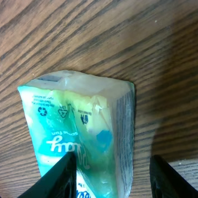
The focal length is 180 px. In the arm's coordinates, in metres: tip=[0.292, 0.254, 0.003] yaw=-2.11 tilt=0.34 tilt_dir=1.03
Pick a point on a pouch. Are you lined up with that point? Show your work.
Pouch: at (82, 126)
Spot straight below the gripper: (118, 163)
Offset right in the picture: about -0.012 m
Offset up in the picture: about 0.029 m
Picture right, in the arm's axes = (cos(yaw), sin(yaw)) = (cos(-2.11), sin(-2.11)) = (-0.513, -0.858)
Picture up, in the arm's axes = (-sin(yaw), cos(yaw)) = (0.858, -0.513)
Move = offset right * picture right + offset up * picture up = -0.012 * (-0.513, -0.858) + 0.029 * (0.858, -0.513) = (0.031, -0.005) m
Target = tip + move = (0.292, 0.254) + (0.031, -0.005) = (0.323, 0.249) m
Distance to move = sqrt(0.031^2 + (-0.005)^2) = 0.031 m
Lined up (within 0.02 m)? 0.031 >= 0.02, so no
